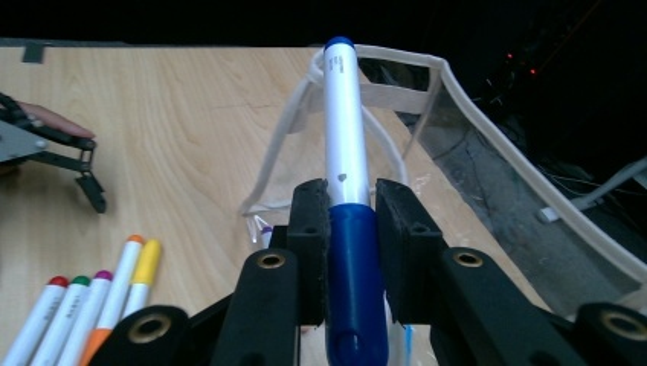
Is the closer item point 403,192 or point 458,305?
point 458,305

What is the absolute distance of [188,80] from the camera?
49.8 cm

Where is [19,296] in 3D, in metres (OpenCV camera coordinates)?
(-0.253, 0.095, 0.275)

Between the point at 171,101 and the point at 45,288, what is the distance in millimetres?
273

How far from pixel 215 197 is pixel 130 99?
0.195 m

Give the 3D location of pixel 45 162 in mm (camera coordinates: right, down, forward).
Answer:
(-246, -18, 292)

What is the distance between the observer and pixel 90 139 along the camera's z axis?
318mm

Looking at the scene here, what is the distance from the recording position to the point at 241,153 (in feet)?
1.434

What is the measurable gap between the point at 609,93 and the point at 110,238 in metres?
1.902

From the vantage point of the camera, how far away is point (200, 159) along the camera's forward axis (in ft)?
1.355

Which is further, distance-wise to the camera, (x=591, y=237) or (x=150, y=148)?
(x=150, y=148)

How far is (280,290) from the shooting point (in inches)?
2.41

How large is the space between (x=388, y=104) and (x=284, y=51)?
1.148ft

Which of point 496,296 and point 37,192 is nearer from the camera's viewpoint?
point 496,296

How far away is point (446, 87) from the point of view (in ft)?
1.008

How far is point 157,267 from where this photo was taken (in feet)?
1.047

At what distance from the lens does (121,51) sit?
49.7 centimetres
